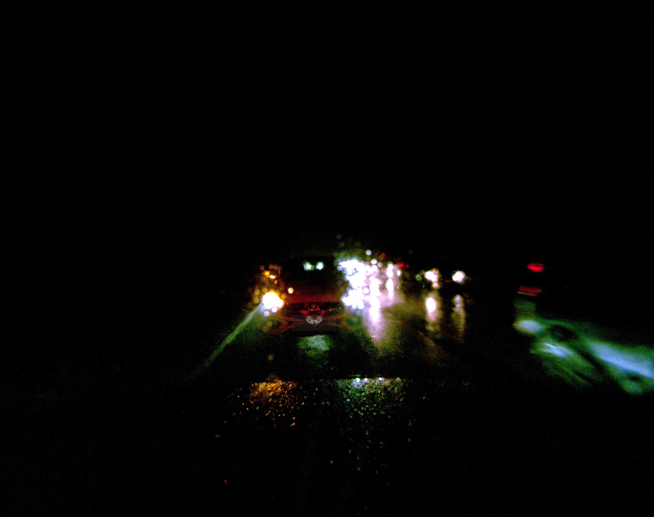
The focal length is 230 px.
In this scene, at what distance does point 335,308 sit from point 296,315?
0.64 metres

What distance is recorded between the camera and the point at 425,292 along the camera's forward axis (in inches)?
434

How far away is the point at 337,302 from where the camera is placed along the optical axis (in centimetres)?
400

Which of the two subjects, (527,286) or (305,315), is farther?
(305,315)

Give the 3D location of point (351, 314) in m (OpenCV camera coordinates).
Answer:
(0.41, 0.94, 4.09)

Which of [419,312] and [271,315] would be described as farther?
[419,312]

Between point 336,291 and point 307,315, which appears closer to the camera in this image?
point 307,315

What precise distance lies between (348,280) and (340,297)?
56 centimetres

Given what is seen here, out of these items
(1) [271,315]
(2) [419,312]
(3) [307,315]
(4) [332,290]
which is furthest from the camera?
(2) [419,312]

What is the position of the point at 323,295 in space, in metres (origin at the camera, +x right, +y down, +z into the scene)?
(-0.09, 0.63, 4.19)

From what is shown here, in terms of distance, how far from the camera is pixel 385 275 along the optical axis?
20.5m

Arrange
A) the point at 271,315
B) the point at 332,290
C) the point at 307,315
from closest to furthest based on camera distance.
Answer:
the point at 307,315 < the point at 271,315 < the point at 332,290

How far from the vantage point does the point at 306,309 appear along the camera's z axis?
3743 millimetres

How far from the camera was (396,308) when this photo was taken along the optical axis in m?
7.55

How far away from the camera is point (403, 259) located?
66.6m

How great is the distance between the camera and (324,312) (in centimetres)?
375

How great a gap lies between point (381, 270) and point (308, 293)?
56.4 ft

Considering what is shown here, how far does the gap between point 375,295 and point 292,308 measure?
16.2ft

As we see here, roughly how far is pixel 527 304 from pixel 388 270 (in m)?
18.0

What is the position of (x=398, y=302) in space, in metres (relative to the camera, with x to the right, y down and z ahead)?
(2.32, 1.36, 7.58)

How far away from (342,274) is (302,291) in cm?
132

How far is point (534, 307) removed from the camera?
2673mm

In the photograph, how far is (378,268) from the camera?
67.9 feet
